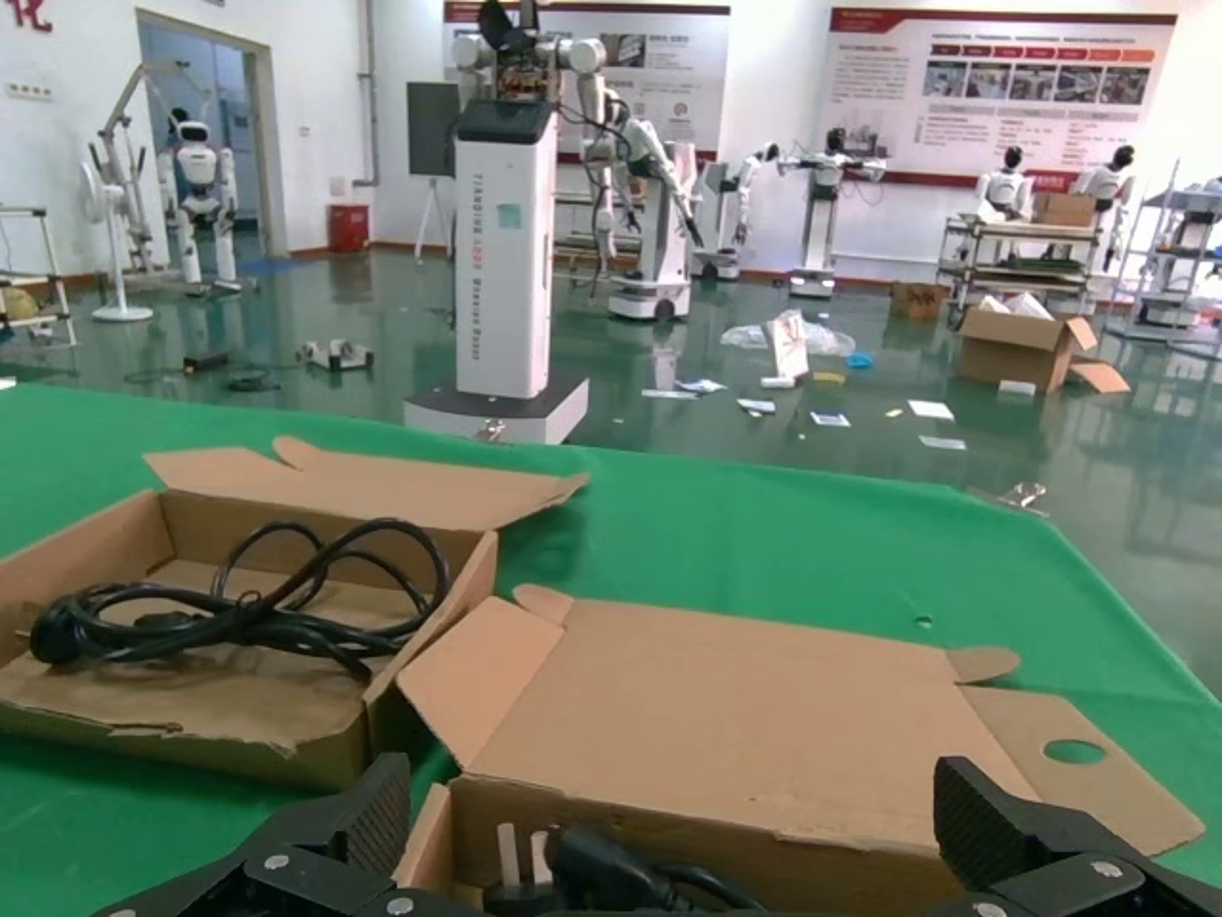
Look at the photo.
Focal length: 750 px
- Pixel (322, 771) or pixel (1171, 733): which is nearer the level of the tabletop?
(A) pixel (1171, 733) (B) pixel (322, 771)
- A
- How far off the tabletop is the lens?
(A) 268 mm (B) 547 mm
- A
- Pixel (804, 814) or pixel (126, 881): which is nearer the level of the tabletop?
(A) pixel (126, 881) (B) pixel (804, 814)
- A
